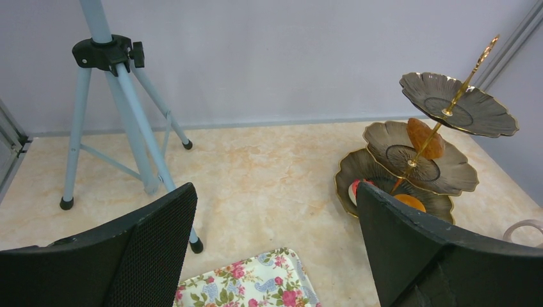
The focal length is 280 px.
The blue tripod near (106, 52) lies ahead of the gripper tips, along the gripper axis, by 7.7 inches.
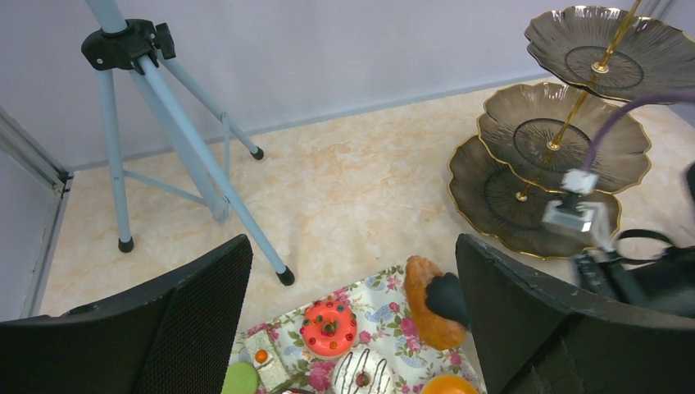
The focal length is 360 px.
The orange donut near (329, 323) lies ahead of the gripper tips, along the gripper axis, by 3.0 inches.
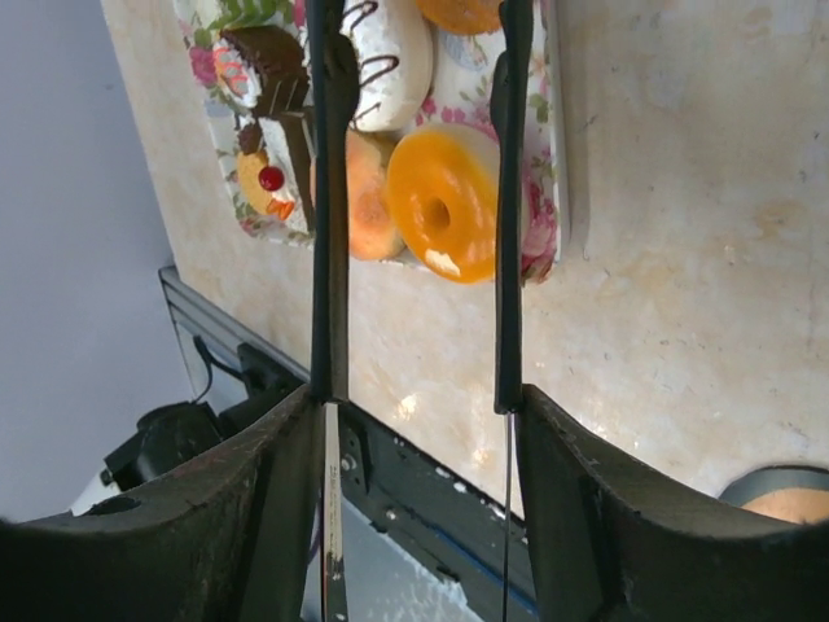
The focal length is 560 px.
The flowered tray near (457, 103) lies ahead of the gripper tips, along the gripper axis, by 5.9 inches.
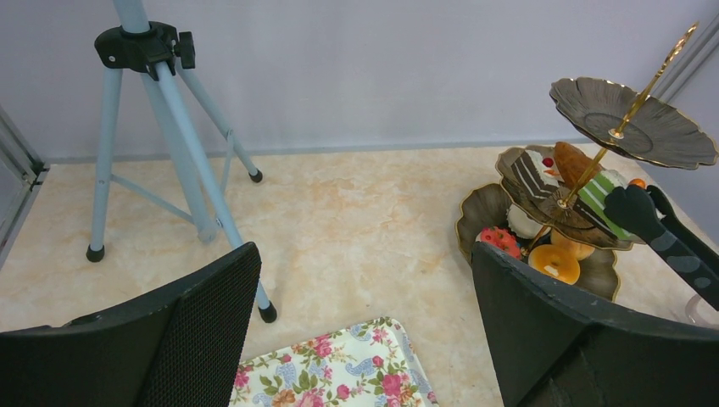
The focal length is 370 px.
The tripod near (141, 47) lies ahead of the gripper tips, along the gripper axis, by 7.5 inches.
